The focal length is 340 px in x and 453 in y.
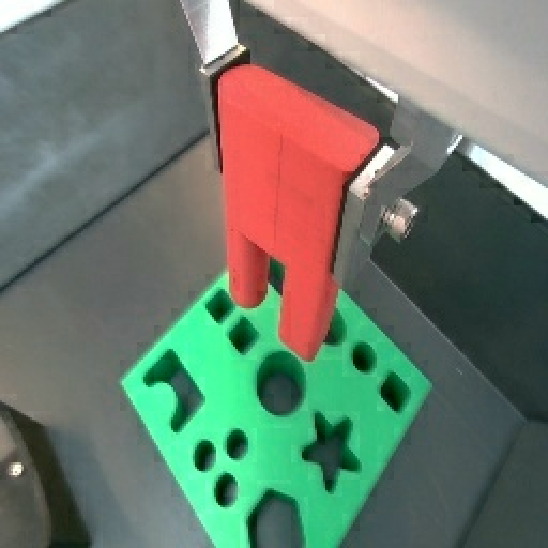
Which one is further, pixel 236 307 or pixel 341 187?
pixel 236 307

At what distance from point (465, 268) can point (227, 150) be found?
1.124 ft

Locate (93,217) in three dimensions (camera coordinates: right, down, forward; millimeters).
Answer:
(-267, -65, 507)

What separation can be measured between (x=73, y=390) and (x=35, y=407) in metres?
0.044

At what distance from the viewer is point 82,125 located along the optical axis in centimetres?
55.8

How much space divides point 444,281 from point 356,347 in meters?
0.129

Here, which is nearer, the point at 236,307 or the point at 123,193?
the point at 236,307

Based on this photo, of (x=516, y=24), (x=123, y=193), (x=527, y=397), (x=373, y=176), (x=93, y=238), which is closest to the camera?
(x=516, y=24)

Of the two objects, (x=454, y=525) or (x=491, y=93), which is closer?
(x=491, y=93)

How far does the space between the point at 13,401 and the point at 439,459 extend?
496 mm

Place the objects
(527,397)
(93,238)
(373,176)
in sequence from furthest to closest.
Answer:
(93,238) > (527,397) > (373,176)

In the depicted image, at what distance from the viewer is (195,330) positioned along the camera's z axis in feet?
1.239

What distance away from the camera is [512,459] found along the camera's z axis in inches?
13.96

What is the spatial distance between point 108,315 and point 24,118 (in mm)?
301

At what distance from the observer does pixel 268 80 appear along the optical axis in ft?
0.417

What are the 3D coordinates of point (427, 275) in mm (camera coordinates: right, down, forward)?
(199, 1, 415)

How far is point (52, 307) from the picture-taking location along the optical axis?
44.5cm

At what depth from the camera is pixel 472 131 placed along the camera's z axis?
6.8 cm

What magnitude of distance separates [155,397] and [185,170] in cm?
30.1

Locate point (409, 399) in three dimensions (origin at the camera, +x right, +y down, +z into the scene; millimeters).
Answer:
(147, 97, 344)

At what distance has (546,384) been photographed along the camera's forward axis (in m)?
0.354

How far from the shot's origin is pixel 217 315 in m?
0.421

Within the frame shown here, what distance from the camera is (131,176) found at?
539 millimetres
